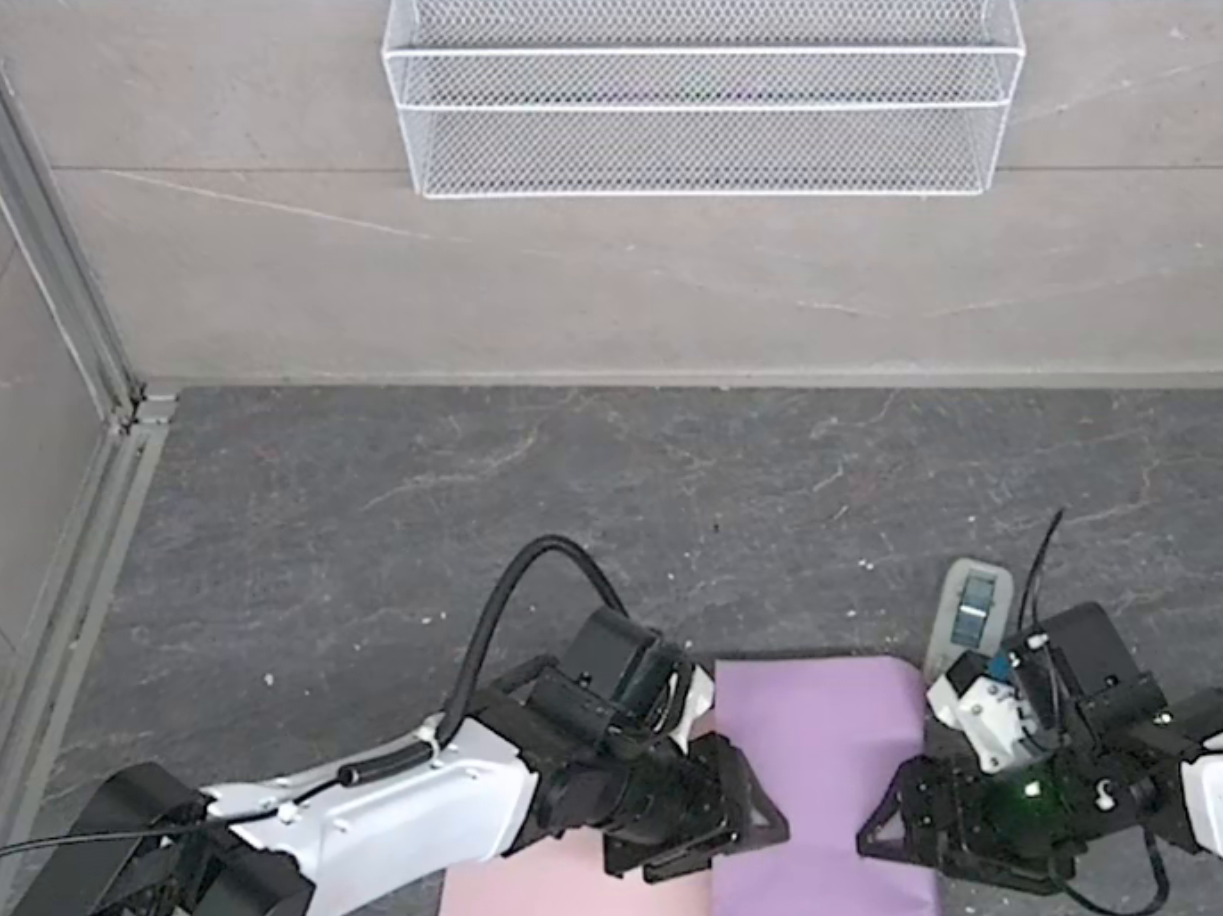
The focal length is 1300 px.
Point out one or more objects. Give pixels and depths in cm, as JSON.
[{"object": "white wire mesh basket", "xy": [491, 100], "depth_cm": 95.2}]
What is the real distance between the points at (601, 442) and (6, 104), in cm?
55.1
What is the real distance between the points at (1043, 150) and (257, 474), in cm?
73.2
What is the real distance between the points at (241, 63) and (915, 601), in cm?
68.4
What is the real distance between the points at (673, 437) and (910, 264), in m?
0.264
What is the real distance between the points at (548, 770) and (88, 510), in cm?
74.1
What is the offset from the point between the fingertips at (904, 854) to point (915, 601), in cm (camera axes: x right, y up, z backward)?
4.2, 15.6, -19.1
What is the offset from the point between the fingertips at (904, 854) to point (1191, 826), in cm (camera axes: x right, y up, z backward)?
10.4, 7.8, 23.0
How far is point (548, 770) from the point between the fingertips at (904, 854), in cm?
32.9
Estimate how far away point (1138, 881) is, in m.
0.737
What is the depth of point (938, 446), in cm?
118.7
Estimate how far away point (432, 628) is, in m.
1.063
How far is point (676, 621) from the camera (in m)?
1.067
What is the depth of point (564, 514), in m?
1.137
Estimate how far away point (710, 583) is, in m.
1.089
